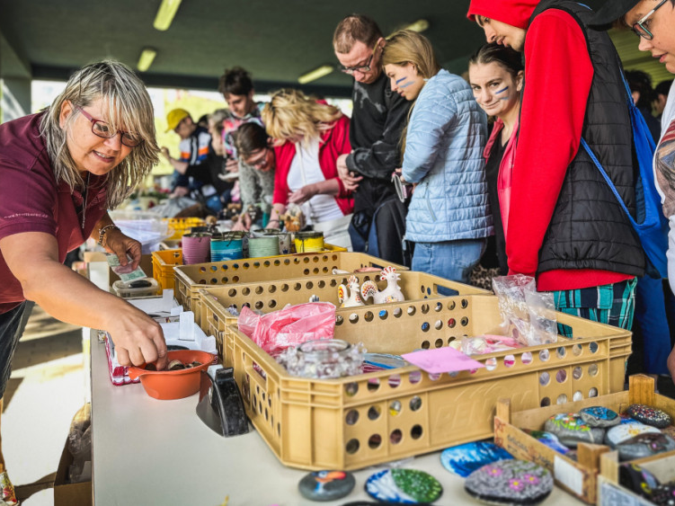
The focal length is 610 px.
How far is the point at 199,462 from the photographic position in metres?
0.98

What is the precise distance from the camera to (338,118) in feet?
11.3

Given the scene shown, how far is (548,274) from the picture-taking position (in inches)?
64.7

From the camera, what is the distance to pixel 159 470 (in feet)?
3.15

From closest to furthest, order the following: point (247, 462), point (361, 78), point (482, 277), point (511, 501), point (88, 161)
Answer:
1. point (511, 501)
2. point (247, 462)
3. point (88, 161)
4. point (482, 277)
5. point (361, 78)

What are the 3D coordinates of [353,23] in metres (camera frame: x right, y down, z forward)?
(0.08, -1.07, 2.82)

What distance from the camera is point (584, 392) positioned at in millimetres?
1055

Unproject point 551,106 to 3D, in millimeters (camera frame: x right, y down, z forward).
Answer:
(561, -384, 1560)

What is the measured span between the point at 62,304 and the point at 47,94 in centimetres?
1461

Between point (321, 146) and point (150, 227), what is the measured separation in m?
1.03

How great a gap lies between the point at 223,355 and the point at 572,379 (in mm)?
747

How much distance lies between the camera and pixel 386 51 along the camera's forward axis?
99.8 inches

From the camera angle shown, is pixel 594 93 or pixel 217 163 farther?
pixel 217 163

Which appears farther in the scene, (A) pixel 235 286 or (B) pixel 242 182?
(B) pixel 242 182

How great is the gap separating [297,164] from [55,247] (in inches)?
92.2

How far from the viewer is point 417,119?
2241 millimetres

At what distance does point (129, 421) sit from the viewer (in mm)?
1154

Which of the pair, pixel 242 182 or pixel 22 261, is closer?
pixel 22 261

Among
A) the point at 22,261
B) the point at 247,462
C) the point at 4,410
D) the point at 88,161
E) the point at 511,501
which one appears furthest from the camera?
the point at 4,410

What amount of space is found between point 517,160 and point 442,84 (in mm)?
708

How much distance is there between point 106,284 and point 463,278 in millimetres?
1529

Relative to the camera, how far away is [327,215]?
11.3 feet

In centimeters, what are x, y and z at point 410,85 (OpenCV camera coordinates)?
(31, -70, 253)
